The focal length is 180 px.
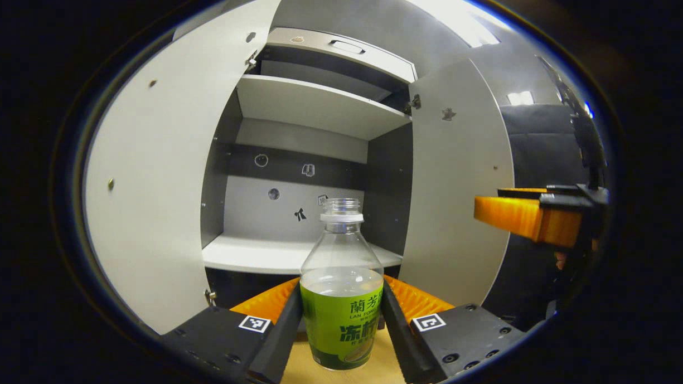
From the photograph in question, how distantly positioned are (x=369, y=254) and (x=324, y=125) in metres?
0.56

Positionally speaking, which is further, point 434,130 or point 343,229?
point 434,130

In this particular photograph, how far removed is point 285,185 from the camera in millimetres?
565

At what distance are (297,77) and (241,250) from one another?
639mm

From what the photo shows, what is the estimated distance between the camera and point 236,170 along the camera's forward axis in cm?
50.0

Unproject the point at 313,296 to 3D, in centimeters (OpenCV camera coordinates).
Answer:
(-1.9, 7.7, 9.7)

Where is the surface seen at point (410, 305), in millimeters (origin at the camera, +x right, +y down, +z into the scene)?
(43, 81, 85)

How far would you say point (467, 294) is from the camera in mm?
227

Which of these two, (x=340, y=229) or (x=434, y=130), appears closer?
(x=340, y=229)

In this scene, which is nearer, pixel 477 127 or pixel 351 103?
pixel 477 127

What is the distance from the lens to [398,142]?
0.52 meters

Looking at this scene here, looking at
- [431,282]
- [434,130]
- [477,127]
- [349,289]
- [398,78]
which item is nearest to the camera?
[349,289]

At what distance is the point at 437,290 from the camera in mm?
296

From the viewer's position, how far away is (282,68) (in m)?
0.43

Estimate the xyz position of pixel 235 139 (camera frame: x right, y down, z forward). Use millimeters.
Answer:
(-344, -198, 484)

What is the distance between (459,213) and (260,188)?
0.55m

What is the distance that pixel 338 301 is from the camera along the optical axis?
0.09 m

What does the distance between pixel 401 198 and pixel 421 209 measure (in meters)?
0.09

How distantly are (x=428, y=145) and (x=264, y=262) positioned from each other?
1.586 feet

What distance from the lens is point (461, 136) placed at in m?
0.30

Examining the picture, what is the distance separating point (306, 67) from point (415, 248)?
679mm

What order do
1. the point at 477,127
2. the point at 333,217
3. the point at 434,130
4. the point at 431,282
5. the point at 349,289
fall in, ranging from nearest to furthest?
the point at 349,289 < the point at 333,217 < the point at 477,127 < the point at 431,282 < the point at 434,130

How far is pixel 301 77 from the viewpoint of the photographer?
0.49 m
